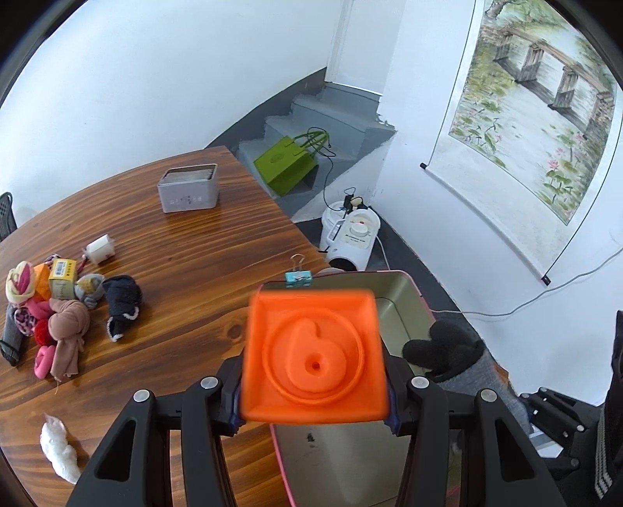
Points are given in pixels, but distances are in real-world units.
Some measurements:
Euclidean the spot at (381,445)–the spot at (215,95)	1969 millimetres
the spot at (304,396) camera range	73 millimetres
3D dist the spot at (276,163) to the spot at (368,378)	1198 millimetres
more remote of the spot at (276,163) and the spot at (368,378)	the spot at (276,163)
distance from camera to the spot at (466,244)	932 millimetres
